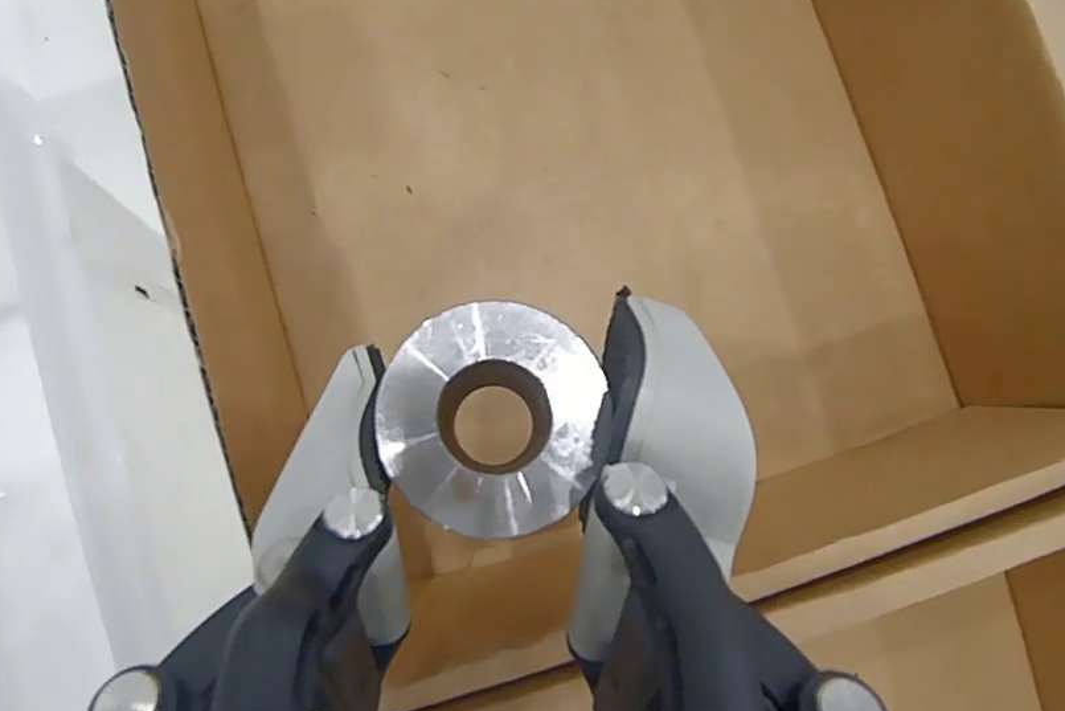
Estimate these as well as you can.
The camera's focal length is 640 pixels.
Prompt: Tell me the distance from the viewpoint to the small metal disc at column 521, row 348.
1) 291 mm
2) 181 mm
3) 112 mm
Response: 3)

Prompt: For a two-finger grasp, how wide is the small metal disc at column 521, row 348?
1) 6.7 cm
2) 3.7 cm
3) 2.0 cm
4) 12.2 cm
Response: 2)

